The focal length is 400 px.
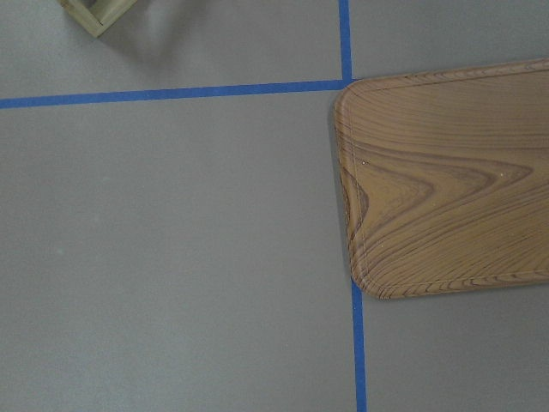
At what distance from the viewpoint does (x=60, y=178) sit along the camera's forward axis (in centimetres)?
41.1

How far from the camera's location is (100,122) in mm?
409

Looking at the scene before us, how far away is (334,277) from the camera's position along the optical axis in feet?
1.310

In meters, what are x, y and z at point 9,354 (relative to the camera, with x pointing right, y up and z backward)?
(-0.276, -0.152, -0.413)

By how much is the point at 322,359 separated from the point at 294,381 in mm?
36

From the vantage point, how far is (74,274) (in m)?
0.411

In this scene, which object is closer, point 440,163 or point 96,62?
point 440,163

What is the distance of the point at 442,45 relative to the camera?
0.396 meters

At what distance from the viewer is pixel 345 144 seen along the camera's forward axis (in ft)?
1.272

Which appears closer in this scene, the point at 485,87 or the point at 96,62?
the point at 485,87

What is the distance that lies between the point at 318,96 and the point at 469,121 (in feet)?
0.482

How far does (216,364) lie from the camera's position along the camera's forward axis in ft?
1.327

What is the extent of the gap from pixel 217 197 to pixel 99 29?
0.205 metres

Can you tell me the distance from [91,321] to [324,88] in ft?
1.101

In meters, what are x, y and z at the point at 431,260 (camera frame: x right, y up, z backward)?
(0.150, -0.050, -0.384)

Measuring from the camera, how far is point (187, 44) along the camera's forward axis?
0.406 m

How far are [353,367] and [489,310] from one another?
14.5 centimetres

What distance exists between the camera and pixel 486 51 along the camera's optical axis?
394 mm

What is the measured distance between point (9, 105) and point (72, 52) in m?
0.086

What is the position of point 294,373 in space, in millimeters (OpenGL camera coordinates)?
(20, -166, -401)

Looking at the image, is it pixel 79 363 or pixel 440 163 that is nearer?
pixel 440 163
